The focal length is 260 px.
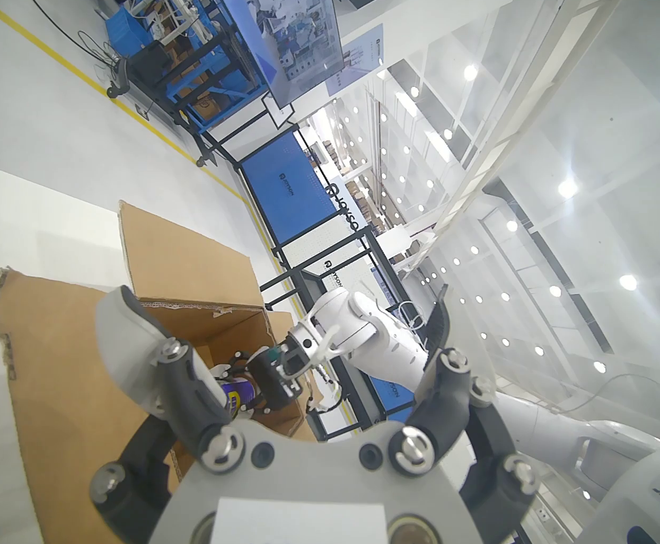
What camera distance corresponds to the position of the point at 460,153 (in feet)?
16.118

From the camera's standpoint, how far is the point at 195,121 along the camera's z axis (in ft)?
8.917

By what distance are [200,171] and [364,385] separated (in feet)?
8.209

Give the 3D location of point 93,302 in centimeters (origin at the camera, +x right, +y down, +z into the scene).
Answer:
(-19.5, 2.5, 19.2)

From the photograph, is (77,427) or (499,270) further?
(499,270)

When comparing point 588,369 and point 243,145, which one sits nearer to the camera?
point 243,145

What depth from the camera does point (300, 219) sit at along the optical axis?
3374mm

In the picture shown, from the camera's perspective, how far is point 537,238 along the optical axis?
4705 mm

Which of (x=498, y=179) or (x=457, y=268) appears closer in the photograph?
(x=498, y=179)

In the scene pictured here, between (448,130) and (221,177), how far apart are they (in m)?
4.234

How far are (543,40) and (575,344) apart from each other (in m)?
4.899

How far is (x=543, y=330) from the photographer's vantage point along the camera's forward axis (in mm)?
5037

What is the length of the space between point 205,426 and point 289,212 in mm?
3490

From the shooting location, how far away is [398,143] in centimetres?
540.8

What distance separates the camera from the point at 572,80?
3.287 meters

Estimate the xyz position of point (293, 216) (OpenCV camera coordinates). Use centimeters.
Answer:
(-49.0, -73.7, 339.4)

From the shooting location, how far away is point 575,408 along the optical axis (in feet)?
15.520

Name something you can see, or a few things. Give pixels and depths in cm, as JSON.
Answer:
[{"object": "held can", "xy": [235, 393], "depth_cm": 33.9}, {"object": "box", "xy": [73, 363], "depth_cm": 15.4}]
